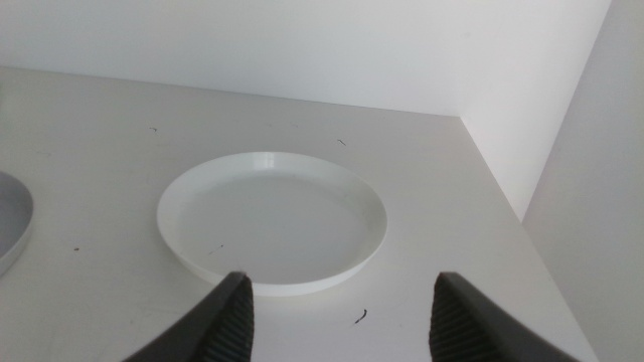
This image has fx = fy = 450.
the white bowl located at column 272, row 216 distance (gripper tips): 28 centimetres
